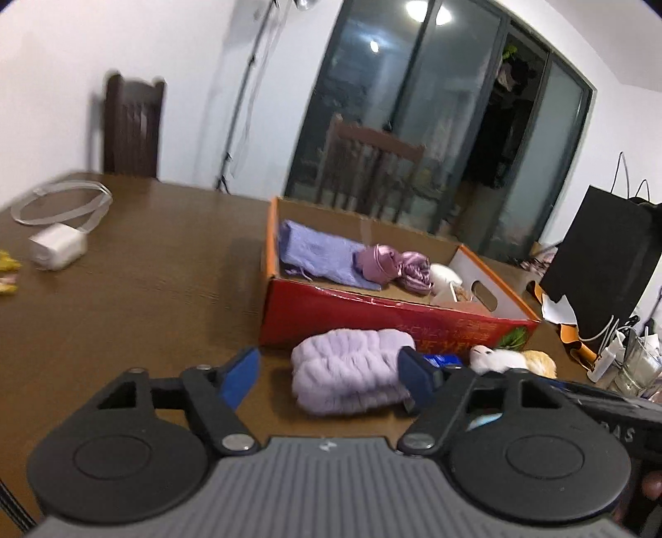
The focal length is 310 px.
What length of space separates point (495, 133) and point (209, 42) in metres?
2.714

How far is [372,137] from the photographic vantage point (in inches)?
45.41

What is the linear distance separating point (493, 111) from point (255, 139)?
2.373 metres

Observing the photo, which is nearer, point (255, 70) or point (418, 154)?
point (418, 154)

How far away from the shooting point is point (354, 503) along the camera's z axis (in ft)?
0.142

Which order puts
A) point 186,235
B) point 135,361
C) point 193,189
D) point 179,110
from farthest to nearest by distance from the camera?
1. point 179,110
2. point 193,189
3. point 186,235
4. point 135,361

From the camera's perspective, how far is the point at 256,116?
5.304ft

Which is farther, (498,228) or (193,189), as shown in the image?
(498,228)

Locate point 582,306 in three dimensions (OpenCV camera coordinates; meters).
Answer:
(0.571, 0.064, 0.530)

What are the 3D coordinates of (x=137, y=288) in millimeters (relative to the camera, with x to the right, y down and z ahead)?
(-196, 11, 271)

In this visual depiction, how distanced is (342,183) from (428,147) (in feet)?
3.627

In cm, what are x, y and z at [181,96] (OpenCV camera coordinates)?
(-65.9, -80.1, 107.9)

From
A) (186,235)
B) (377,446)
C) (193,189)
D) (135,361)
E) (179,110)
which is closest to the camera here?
(377,446)

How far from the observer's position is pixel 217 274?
1.116 ft

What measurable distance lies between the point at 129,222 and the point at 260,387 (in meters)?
0.329

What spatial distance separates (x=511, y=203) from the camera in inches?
89.31

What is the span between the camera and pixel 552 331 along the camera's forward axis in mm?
490

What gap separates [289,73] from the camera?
1.515 meters

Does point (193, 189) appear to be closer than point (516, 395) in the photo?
No

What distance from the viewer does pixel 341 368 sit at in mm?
208

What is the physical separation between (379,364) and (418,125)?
2.113m

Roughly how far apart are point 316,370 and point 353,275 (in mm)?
221

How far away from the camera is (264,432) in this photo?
0.192 m
